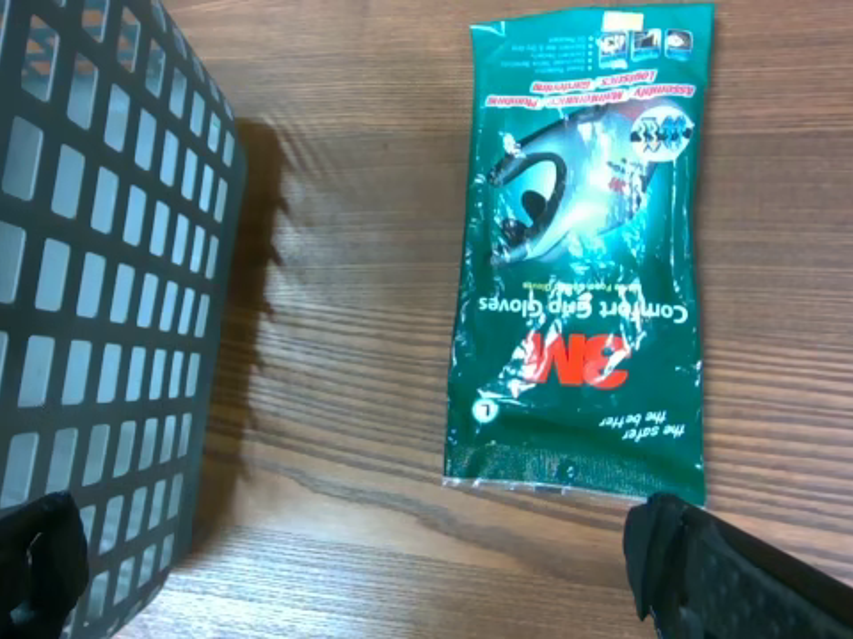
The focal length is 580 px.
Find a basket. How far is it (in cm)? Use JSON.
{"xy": [27, 267], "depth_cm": 20.1}
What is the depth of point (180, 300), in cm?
32.1
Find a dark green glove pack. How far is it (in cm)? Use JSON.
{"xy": [587, 249], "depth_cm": 33.7}
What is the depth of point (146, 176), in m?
0.273
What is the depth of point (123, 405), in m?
0.274
